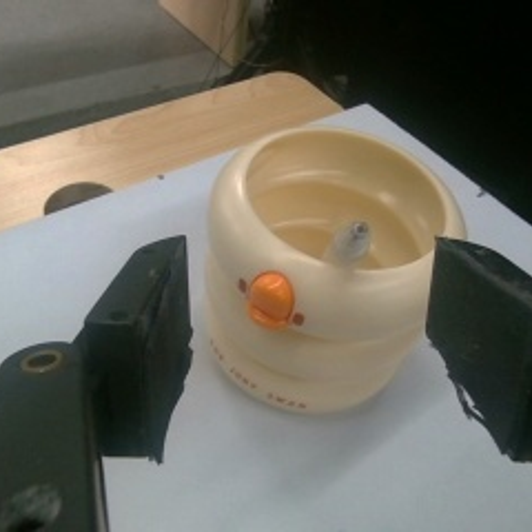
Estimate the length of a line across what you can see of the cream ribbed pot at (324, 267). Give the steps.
Physical size ≈ 12.5 cm
Edges: (260, 400), (368, 135)
Size in the image = sqrt((368 - 260)^2 + (400 - 135)^2) = 286 px
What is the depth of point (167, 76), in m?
1.75
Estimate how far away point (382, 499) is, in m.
0.21
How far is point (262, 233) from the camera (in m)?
0.17
